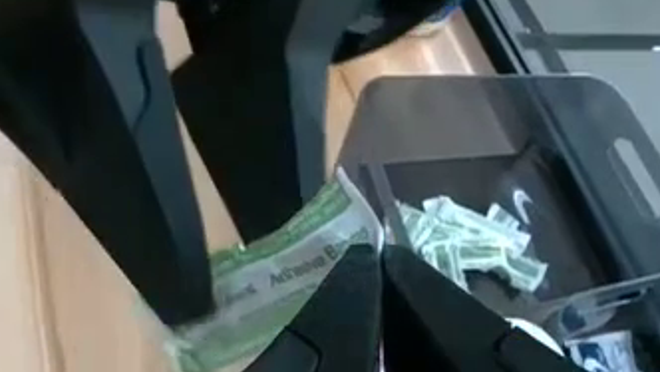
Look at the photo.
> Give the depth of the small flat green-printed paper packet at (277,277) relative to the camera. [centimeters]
13.7 centimeters.
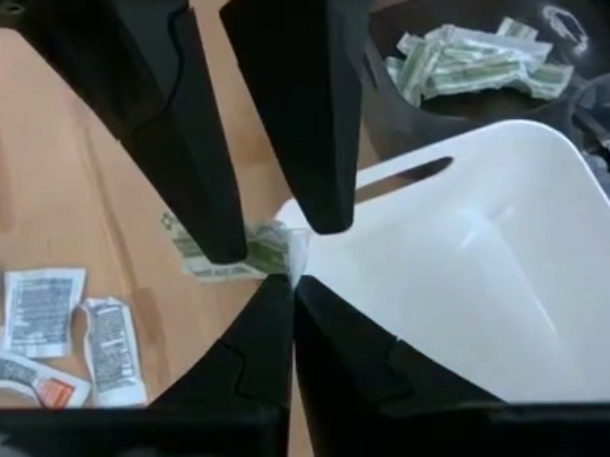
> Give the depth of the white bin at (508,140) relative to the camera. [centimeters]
23.6 centimeters.
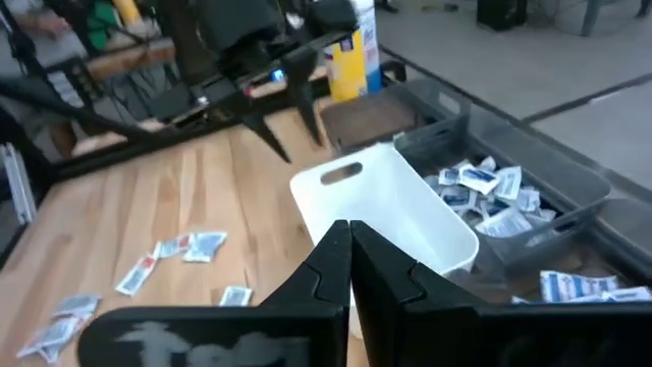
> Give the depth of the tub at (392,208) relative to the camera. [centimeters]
43.8 centimeters.
